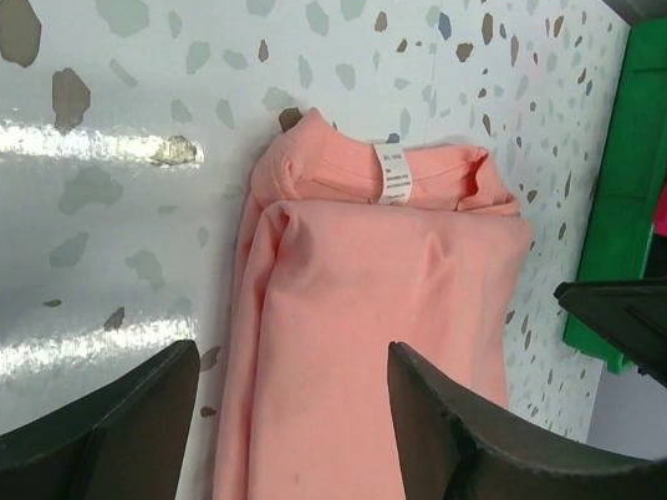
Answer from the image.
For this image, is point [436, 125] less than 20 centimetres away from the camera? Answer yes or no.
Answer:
no
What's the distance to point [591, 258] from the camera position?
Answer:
approx. 52.7 centimetres
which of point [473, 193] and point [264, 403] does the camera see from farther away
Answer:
point [473, 193]
